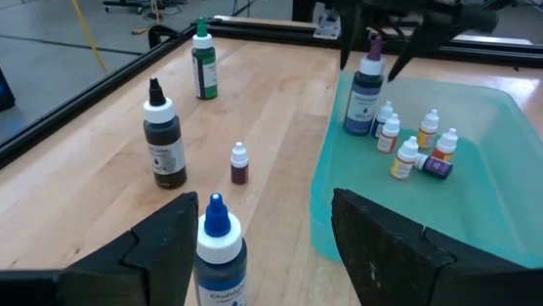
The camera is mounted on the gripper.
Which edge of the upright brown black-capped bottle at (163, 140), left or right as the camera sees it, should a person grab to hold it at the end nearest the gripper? Right
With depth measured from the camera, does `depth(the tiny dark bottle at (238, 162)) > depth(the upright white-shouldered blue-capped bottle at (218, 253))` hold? Yes
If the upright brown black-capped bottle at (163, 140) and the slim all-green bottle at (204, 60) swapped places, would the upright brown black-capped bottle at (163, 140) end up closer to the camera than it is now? No
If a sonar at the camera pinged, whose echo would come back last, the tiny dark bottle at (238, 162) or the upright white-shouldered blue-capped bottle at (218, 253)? The tiny dark bottle
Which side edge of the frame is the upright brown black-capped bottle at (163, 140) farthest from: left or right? Right
